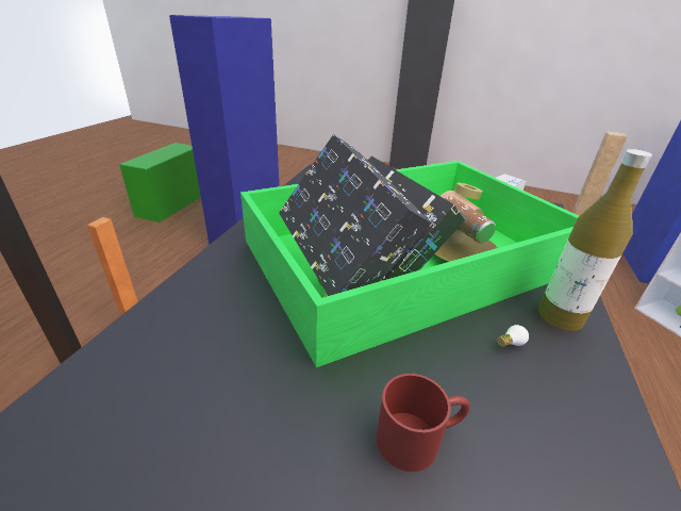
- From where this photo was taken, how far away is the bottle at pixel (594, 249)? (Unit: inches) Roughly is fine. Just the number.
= 22
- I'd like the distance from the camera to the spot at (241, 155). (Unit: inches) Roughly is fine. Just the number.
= 82
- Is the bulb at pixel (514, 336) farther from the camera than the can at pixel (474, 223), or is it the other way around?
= can
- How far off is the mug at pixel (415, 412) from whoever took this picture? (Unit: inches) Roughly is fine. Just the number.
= 19
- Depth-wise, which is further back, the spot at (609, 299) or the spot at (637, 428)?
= spot at (609, 299)
